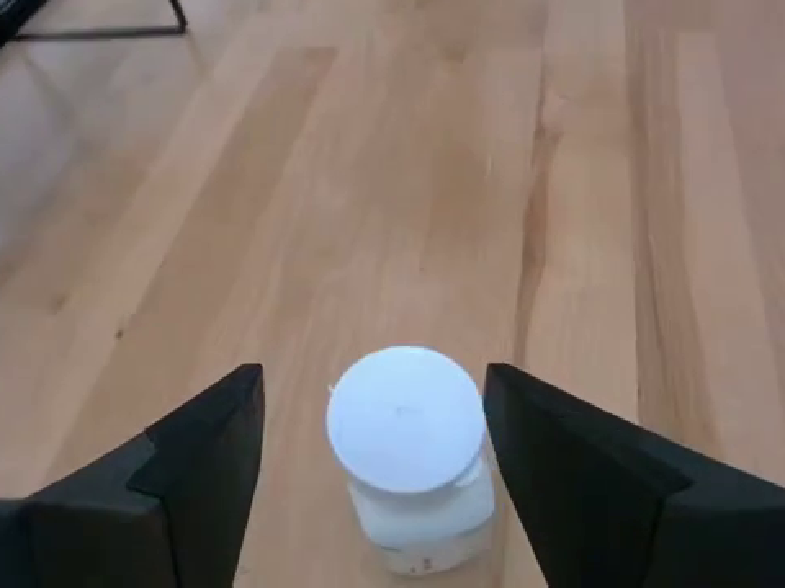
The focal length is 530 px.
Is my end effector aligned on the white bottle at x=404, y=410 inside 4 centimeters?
Yes.
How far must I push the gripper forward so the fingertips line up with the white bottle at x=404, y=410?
Estimated 14 millimeters.
